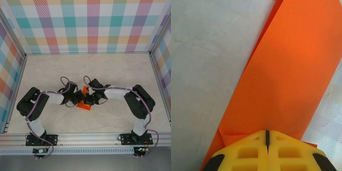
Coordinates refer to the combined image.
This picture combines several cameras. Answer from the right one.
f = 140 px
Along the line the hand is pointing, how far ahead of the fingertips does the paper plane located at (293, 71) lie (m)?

Close to 0.023 m.

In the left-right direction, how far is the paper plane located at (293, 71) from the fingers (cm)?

1.8 cm right or so.

